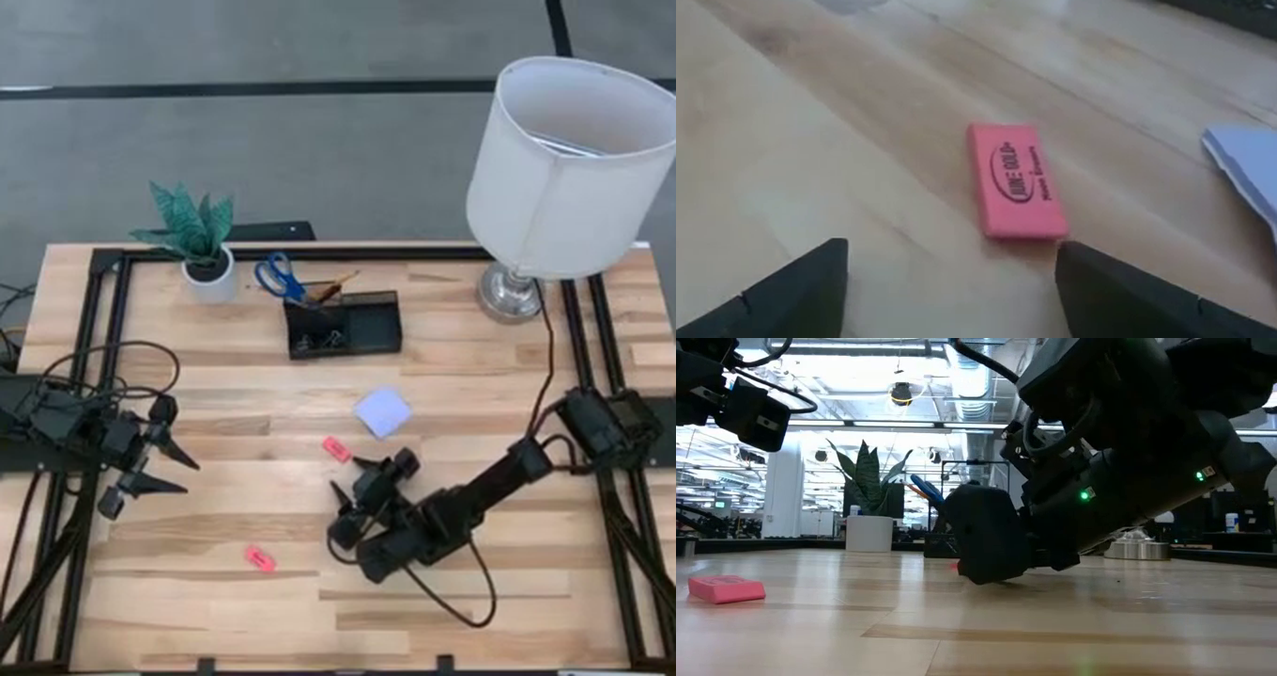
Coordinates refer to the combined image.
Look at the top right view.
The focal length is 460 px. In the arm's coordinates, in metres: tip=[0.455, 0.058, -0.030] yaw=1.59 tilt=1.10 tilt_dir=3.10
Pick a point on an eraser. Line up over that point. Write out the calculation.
Eraser: at (1016, 179)
Spot straight below the gripper: (956, 255)
Gap right in the picture ~ 0.014 m
Gap up in the picture ~ 0.016 m
Picture right, in the arm's axes = (cos(yaw), sin(yaw)) = (cos(1.59), sin(1.59)) = (-0.019, 1.000)
Picture up, in the arm's axes = (-sin(yaw), cos(yaw)) = (-1.000, -0.019)
Move = gap right * picture right + gap up * picture up = 0.014 * (-0.019, 1.000) + 0.016 * (-1.000, -0.019) = (-0.016, 0.014) m
Target = tip + move = (0.455, 0.058) + (-0.016, 0.014) = (0.439, 0.072) m
Length of the move = sqrt((-0.016)**2 + 0.014**2) = 0.021 m
Already lined up (within 0.02 m)? 0.021 >= 0.02, so no
